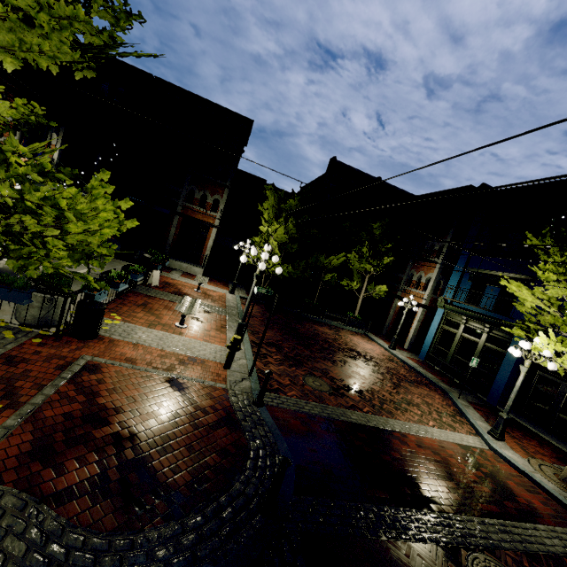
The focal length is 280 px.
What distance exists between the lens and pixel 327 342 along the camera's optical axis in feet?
49.7

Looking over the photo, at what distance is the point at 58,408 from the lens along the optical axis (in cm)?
464

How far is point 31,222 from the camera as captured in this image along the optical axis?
3098mm

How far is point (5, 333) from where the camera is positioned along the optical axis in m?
6.06

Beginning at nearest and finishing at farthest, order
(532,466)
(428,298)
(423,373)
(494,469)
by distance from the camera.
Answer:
(494,469)
(532,466)
(423,373)
(428,298)

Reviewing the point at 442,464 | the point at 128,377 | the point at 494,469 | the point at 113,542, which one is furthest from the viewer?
the point at 494,469

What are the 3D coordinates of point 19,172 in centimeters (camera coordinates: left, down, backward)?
(219, -92, -235)

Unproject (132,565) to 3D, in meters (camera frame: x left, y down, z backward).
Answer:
(1.62, 3.02, -3.04)

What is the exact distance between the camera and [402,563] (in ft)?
13.7

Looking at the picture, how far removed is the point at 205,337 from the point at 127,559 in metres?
6.80

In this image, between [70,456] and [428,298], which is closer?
[70,456]

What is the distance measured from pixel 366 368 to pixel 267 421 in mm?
7948

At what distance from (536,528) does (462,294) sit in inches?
526

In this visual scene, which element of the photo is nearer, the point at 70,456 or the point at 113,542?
the point at 113,542

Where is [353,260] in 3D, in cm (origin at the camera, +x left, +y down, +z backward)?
(-499, -160, -2008)

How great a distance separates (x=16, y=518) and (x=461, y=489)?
7906 millimetres

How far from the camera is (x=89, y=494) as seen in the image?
3582 mm

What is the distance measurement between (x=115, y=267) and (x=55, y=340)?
9.56 m

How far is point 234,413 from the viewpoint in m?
6.18

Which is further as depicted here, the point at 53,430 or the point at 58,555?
the point at 53,430

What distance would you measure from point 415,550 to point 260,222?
23926mm

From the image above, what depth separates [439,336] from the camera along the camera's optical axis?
58.6 ft

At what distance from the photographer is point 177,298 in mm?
13289
